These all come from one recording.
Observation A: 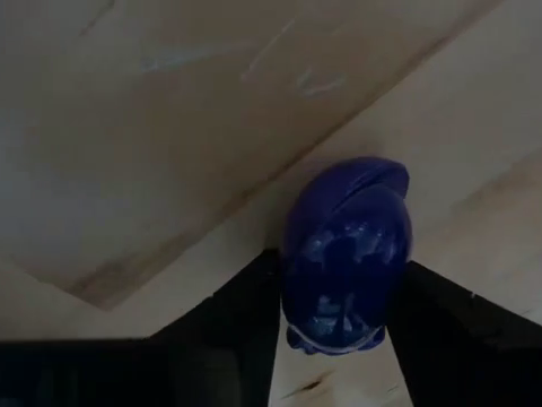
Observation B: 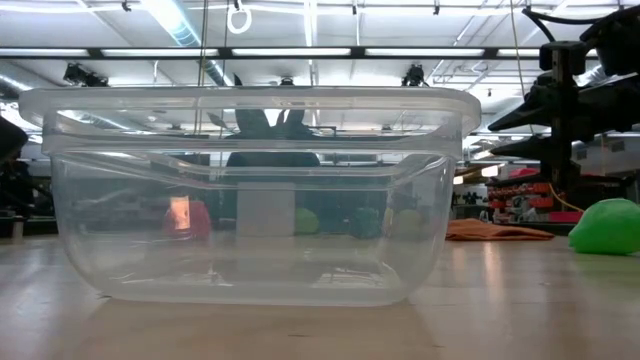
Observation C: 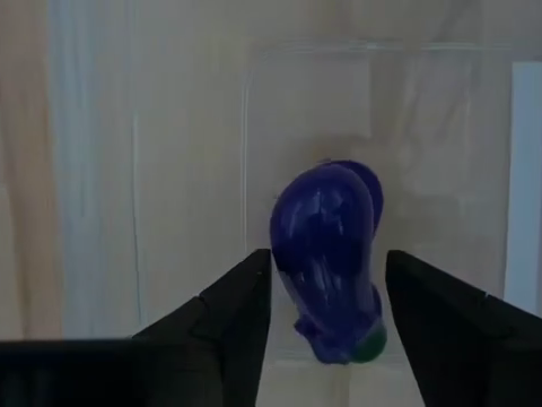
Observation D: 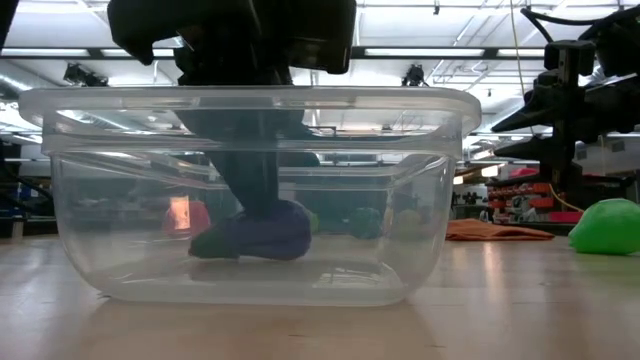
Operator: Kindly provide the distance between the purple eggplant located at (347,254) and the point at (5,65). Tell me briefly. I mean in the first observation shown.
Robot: Around 8.0 cm, point to point.
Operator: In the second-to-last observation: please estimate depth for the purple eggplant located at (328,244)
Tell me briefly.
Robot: About 10.0 cm from the camera.
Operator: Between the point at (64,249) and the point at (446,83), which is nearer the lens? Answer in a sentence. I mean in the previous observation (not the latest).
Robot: The point at (446,83) is the nearer one.
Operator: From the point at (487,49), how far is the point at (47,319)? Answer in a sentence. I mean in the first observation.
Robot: They're about 14.7 cm apart.
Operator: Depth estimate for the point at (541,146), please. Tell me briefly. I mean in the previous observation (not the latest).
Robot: 12.3 cm.
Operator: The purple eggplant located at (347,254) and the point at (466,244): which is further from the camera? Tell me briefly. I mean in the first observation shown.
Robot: the point at (466,244)
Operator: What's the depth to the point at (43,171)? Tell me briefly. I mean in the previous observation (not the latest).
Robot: Roughly 14.8 cm from the viewpoint.
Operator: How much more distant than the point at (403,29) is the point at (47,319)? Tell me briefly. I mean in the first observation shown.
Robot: 3.9 cm.
